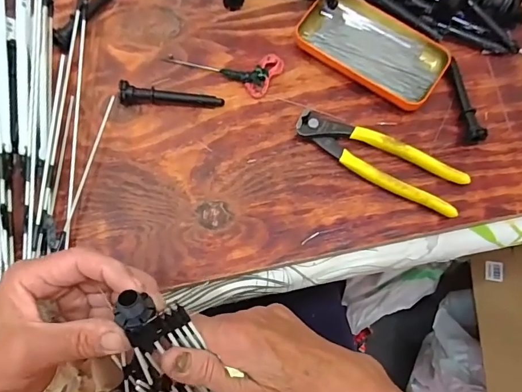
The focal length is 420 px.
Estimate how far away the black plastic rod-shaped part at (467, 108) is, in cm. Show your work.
Edges: (450, 63), (484, 140)
True span across the view ≈ 8.2 cm
Span in the image = √((484 − 450)² + (140 − 63)²) = 84 px
Depth = focal length × true span / span in the image = 420 × 8.2 / 84 = 41.0 cm
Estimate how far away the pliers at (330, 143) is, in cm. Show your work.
Edges: (296, 129), (457, 211)
True span across the view ≈ 16.7 cm
Span in the image = √((457 − 296)² + (211 − 129)²) = 181 px
Depth = focal length × true span / span in the image = 420 × 16.7 / 181 = 38.8 cm
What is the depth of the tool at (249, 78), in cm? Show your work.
Edges: (168, 61), (282, 60)
True span across the view ≈ 11.2 cm
Span in the image = √((282 − 168)² + (61 − 60)²) = 114 px
Depth = focal length × true span / span in the image = 420 × 11.2 / 114 = 41.3 cm
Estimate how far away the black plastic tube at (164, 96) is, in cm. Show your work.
Edges: (119, 88), (222, 106)
True span across the view ≈ 9.7 cm
Span in the image = √((222 − 119)² + (106 − 88)²) = 105 px
Depth = focal length × true span / span in the image = 420 × 9.7 / 105 = 38.8 cm
